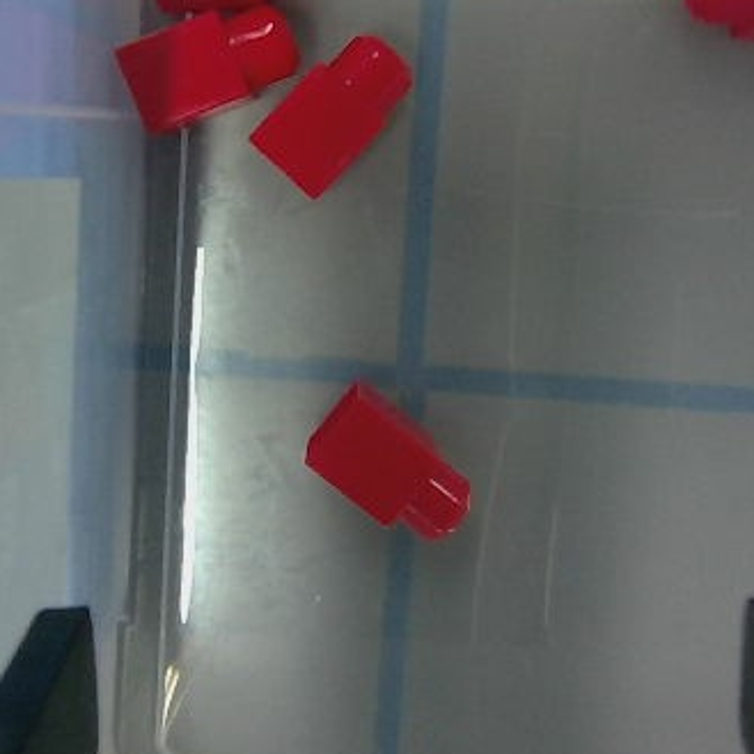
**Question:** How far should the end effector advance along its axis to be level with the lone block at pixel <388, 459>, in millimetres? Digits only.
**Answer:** 206

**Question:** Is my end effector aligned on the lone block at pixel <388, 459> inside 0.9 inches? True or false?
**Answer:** False

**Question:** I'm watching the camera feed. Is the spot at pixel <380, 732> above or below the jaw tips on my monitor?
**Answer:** Below

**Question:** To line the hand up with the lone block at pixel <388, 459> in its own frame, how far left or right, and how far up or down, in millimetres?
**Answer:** right by 7 / down by 42

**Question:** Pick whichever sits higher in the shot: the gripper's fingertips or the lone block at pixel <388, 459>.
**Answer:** The lone block at pixel <388, 459>

